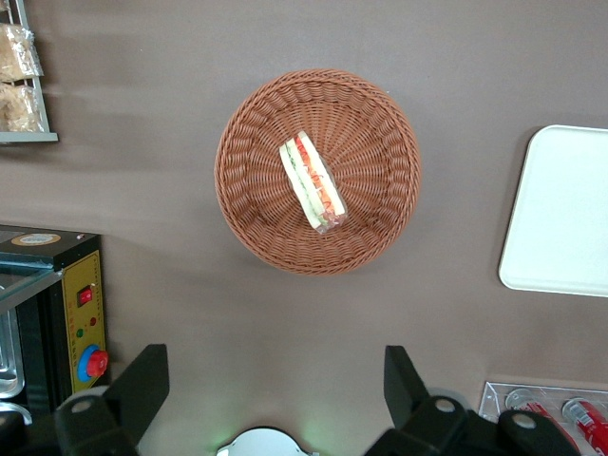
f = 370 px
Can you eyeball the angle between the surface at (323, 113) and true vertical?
87 deg.
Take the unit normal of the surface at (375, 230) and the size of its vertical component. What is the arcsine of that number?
35 deg.
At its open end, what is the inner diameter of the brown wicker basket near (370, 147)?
27 cm.
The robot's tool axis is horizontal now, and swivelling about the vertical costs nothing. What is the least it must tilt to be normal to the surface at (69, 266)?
2 deg.
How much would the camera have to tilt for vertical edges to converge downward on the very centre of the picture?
15 deg.
